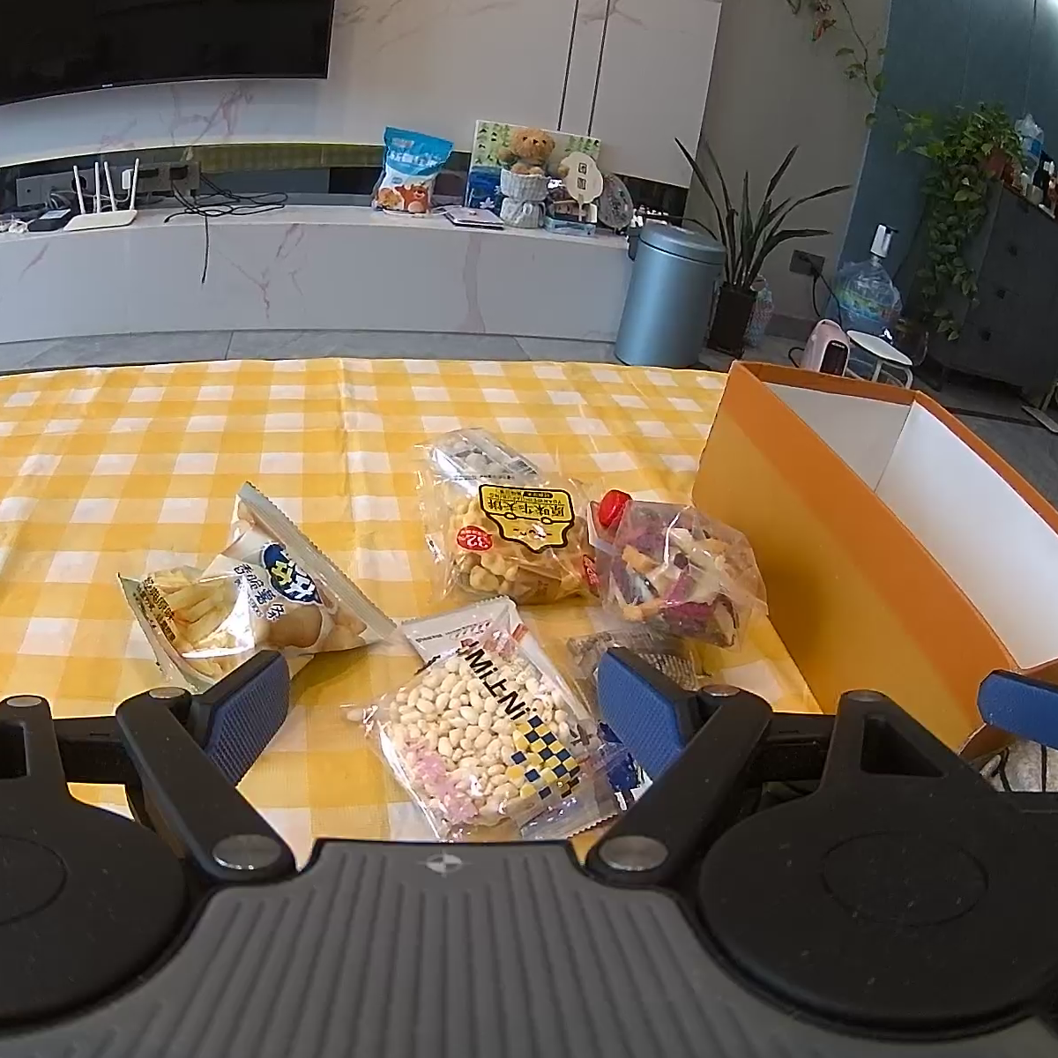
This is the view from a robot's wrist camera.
Find which of the orange cardboard box seen at (916,569) and the blue-grey metal bin seen at (676,271) lies farther from the camera. blue-grey metal bin
I need the width of the yellow label seen at (534,517). Answer in mm. 50
